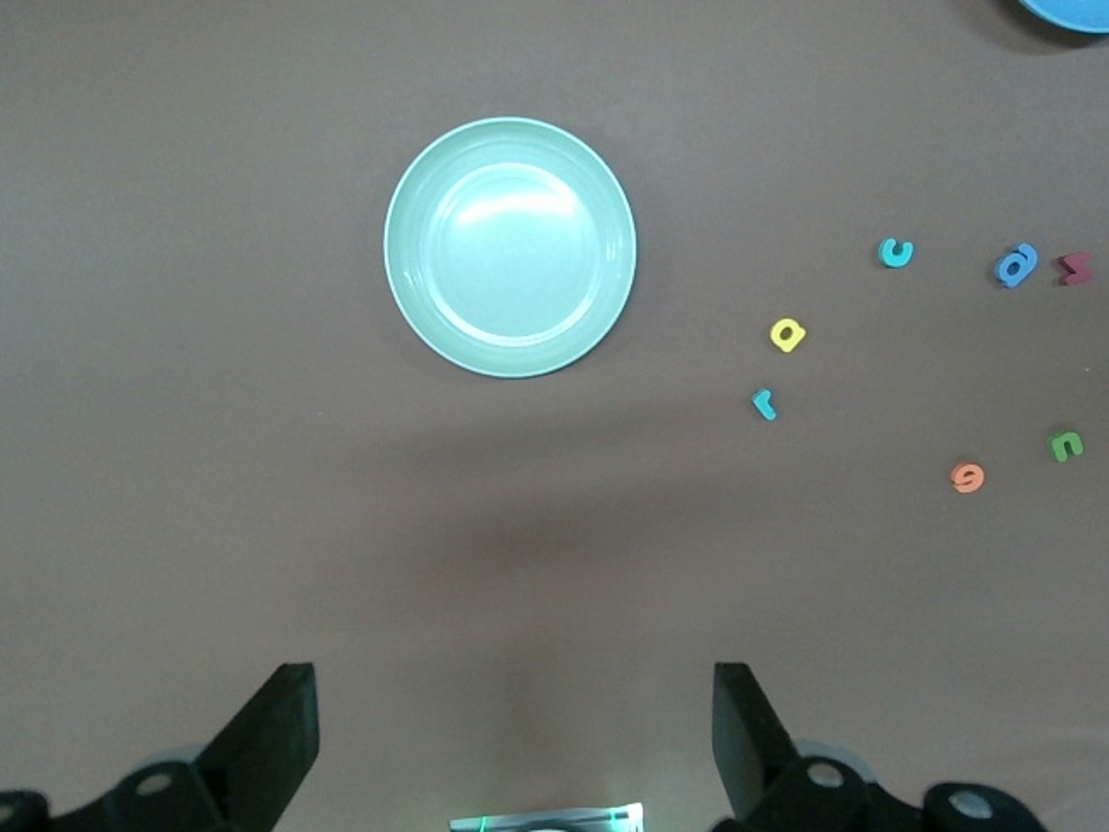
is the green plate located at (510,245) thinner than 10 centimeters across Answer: No.
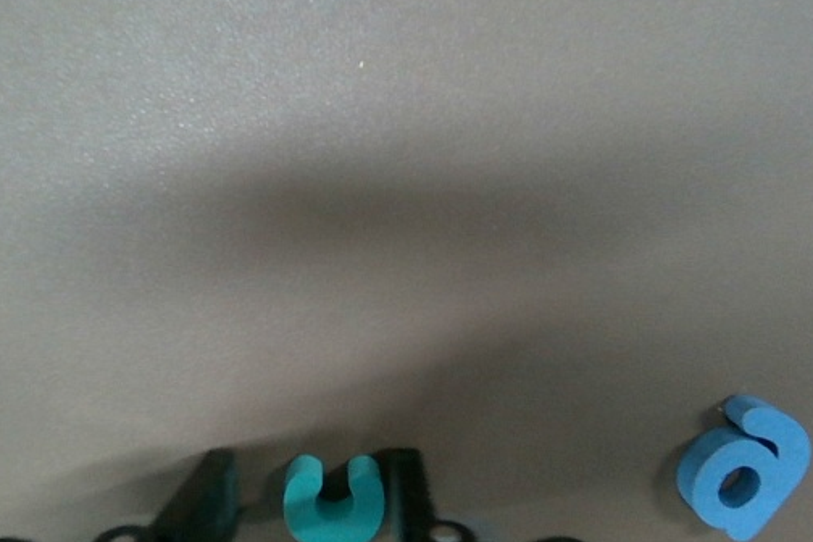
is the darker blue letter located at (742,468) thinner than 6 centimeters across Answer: Yes.
